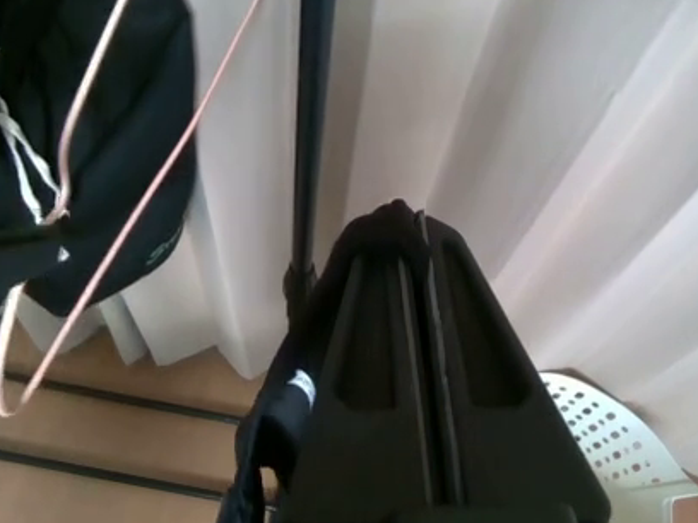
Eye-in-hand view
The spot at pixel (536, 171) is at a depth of 62 centimetres.
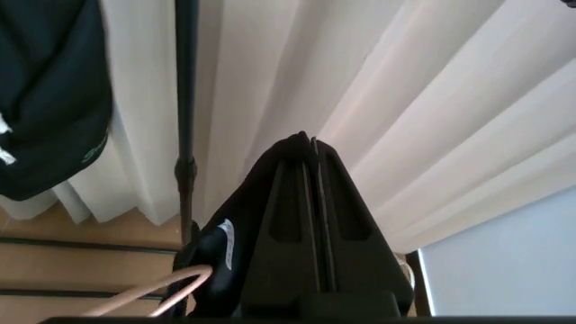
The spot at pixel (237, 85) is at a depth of 59 centimetres.
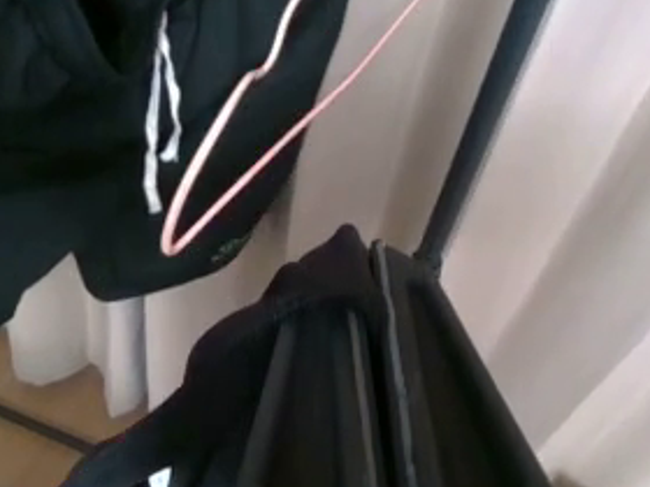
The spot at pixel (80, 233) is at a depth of 72 centimetres.
